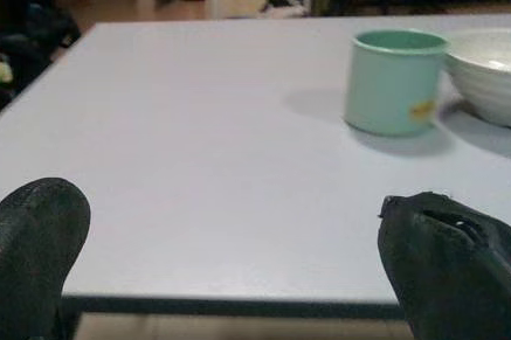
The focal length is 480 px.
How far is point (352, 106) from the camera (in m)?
0.440
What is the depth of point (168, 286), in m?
0.269
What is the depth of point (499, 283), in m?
0.066
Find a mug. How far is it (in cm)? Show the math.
Location: (394, 82)
Edge pixels: (349, 76), (438, 88)
Size in the image = √((438 − 349)² + (88 − 76)²) = 90 px
True size ≈ 7.5 cm
Depth = focal length × true size ÷ size in the image = 480 × 7.5 ÷ 90 = 40.0 cm
